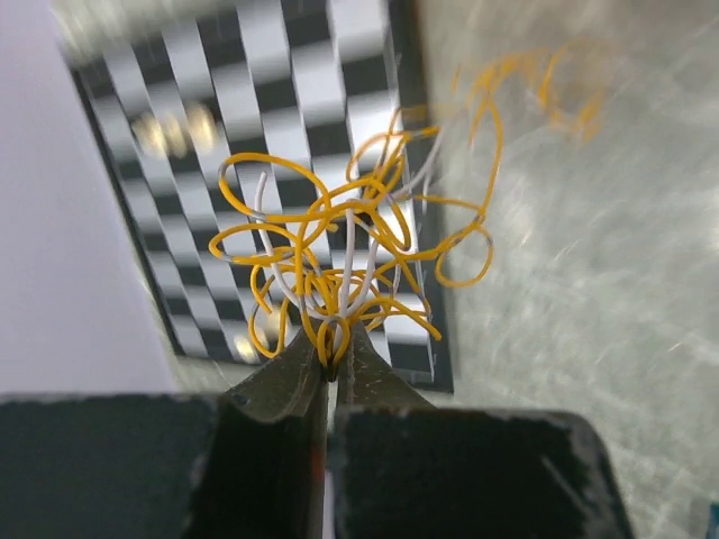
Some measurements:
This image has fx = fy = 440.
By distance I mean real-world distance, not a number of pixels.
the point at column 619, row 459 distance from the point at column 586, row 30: 30.7 cm
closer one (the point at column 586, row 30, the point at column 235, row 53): the point at column 586, row 30
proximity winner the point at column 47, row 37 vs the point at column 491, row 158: the point at column 491, row 158
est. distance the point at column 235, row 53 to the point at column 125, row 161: 16.6 cm
